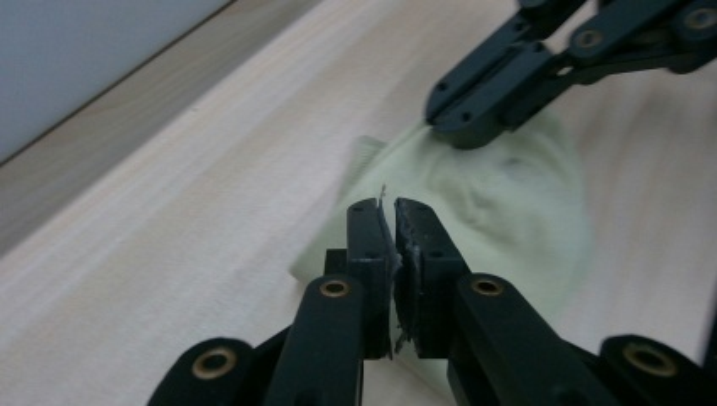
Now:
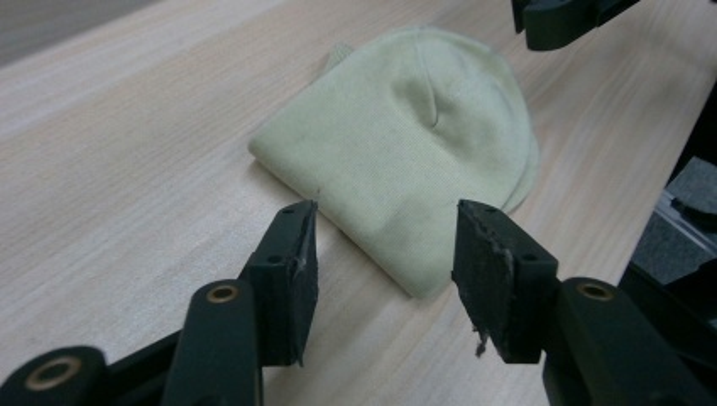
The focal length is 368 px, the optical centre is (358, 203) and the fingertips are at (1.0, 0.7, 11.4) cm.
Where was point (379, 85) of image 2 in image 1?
[411, 185]
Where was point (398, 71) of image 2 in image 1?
[429, 169]
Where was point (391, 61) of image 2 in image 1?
[423, 158]
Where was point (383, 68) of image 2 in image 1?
[413, 166]
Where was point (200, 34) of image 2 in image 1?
[217, 150]
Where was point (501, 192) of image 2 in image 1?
[558, 285]
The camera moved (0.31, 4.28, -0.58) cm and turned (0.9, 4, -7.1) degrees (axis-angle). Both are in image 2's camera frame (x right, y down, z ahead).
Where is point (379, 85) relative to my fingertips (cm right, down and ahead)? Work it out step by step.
Same point in image 1: (411, 185)
Lens distortion: small
Corrected for the turn = (411, 185) rotated by (-0.9, -4, 7.1) degrees = (386, 196)
Disparity in y = 196 − 85 = 111 px
Pixels from centre = 196 − 203 = -7 px
Depth = (focal length × move down − pixels from centre × move ahead) ÷ disparity = (368 × 4.28 − (-7) × (-0.58)) ÷ 111 = (1575.04 − 4.06) ÷ 111 = 1570.98 ÷ 111 = 14.2 cm
Right of the camera = (x − centre x) × depth ÷ focal length = (379 − 358) × 14.2 ÷ 368 = 0.8 cm
Down from the camera = (y − centre y) × depth ÷ focal length = (85 − 203) × 14.2 ÷ 368 = -4.6 cm
From the fingertips = (right, down, depth) − fingertips = (0.8, -4.6, 14.2) − (1.0, 0.7, 11.4) = (-0.2, -5.3, 2.8) cm
Between the fingers? no
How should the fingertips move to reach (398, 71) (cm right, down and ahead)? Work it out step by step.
Same point in image 1: (429, 169)
Lens distortion: small
Corrected for the turn = (429, 169) rotated by (-0.9, -4, 7.1) degrees = (406, 183)
Disparity in y = 183 − 71 = 112 px
Pixels from centre = 183 − 203 = -20 px
Depth = (focal length × move down − pixels from centre × move ahead) ÷ disparity = (368 × 4.28 − (-20) × (-0.58)) ÷ 112 = (1575.04 − 11.6) ÷ 112 = 1563.44 ÷ 112 = 14.0 cm
Right of the camera = (x − centre x) × depth ÷ focal length = (398 − 358) × 14.0 ÷ 368 = 1.5 cm
Down from the camera = (y − centre y) × depth ÷ focal length = (71 − 203) × 14.0 ÷ 368 = -5.0 cm
From the fingertips = (right, down, depth) − fingertips = (1.5, -5.0, 14.0) − (1.0, 0.7, 11.4) = (0.5, -5.7, 2.6) cm
Between the fingers? no
